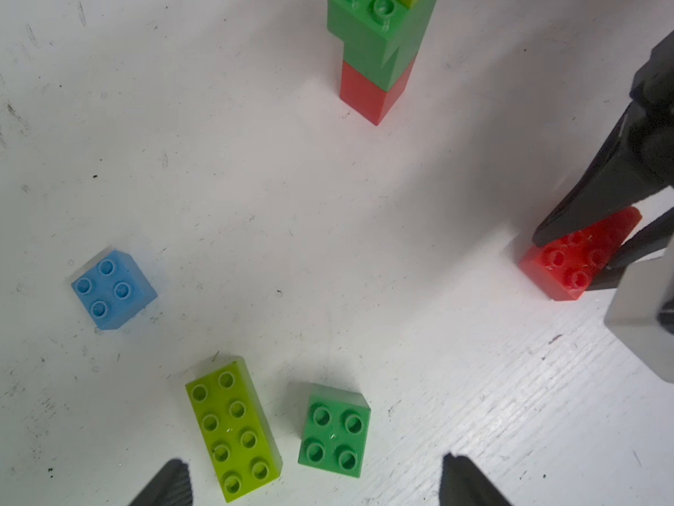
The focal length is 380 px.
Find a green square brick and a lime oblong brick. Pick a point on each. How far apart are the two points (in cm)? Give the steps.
Green square brick: at (335, 433), depth ≈ 19.0 cm
Lime oblong brick: at (233, 429), depth ≈ 20.9 cm
Offset in the image plane ≈ 5.5 cm
Depth offset = 20.9 - 19.0 = 1.9 cm
Total distance = sqrt(offset in the image plane^2 + depth offset^2) = sqrt(5.5^2 + 1.9^2) = 5.8 cm
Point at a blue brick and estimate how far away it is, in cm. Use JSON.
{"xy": [112, 288], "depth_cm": 22.0}
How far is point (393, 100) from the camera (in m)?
0.244
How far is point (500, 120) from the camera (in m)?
0.253
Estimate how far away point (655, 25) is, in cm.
26.2
